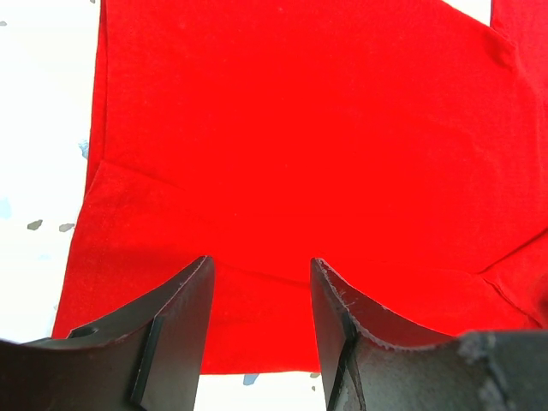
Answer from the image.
what is distance of the point at (278, 134) to the camera
[A] 15.3 cm
[B] 9.0 cm
[C] 26.0 cm
[D] 44.3 cm
=> C
Q: distance between the point at (186, 126) and the point at (404, 131)?
[A] 29.6 cm
[B] 19.7 cm
[C] 44.4 cm
[D] 13.1 cm
=> B
Depth to the point at (186, 126), please.
[A] 7.1 cm
[B] 42.0 cm
[C] 12.8 cm
[D] 23.2 cm
=> D
What's the camera depth reading for the point at (24, 371)?
[A] 1.3 cm
[B] 4.1 cm
[C] 2.3 cm
[D] 0.8 cm
=> B
Between the point at (404, 131) and the point at (4, 135), which is at greater depth?
[A] the point at (404, 131)
[B] the point at (4, 135)
=> A
Work out how far the point at (114, 89) is from the camera's viewpoint.
[A] 21.2 cm
[B] 10.6 cm
[C] 15.0 cm
[D] 30.0 cm
=> A
